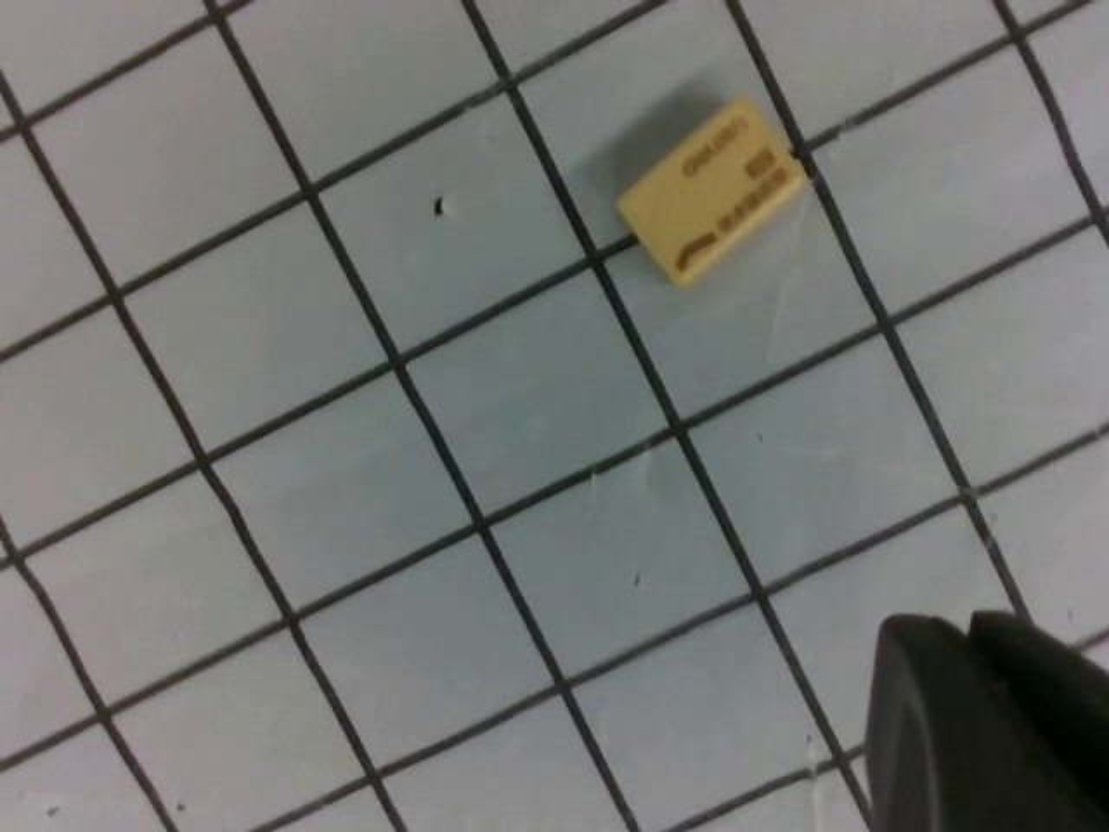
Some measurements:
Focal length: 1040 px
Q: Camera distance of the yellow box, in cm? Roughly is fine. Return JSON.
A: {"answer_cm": 21}
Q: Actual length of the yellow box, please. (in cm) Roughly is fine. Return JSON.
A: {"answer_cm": 3}
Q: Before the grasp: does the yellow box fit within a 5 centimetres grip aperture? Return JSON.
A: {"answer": true}
